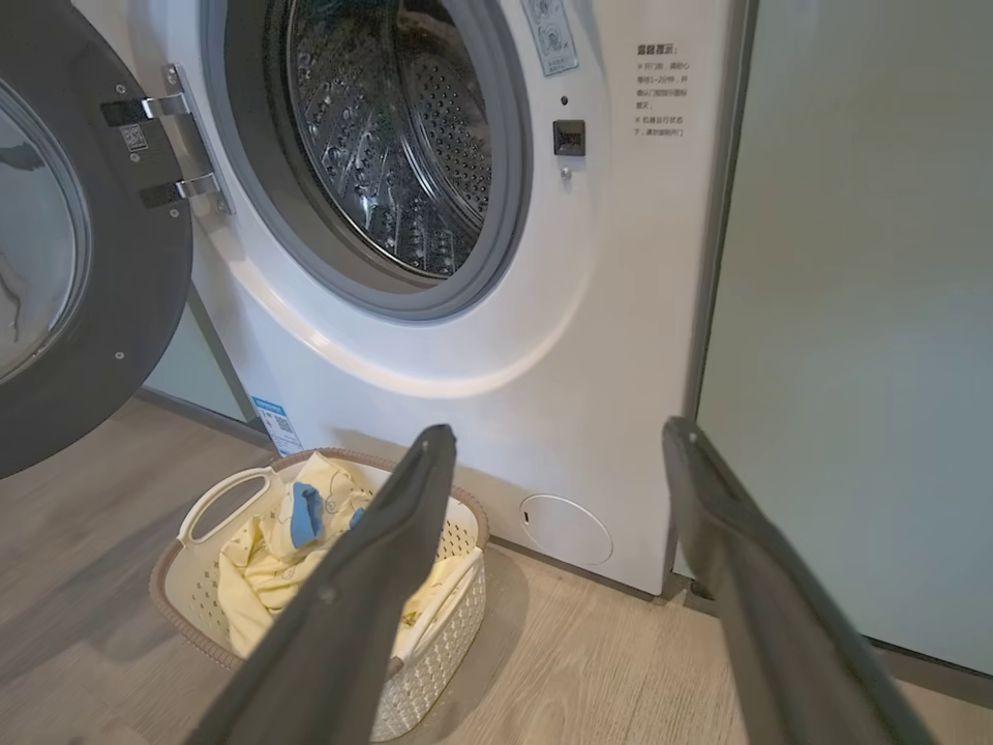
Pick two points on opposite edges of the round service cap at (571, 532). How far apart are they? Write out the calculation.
True size ≈ 11.1 cm
Opposite edges: (519, 512), (612, 548)
Size in the image = √((612 − 519)² + (548 − 512)²) = 100 px
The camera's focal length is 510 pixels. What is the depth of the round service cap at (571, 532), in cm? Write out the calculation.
Depth = focal length × true size ÷ size in the image = 510 × 11.1 ÷ 100 = 56.6 cm
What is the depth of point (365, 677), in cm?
6.5
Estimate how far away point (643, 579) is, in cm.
54.8
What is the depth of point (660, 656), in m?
0.53
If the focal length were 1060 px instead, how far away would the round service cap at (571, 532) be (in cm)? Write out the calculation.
Depth = focal length × true size ÷ size in the image = 1060 × 11.1 ÷ 100 = 117.7 cm
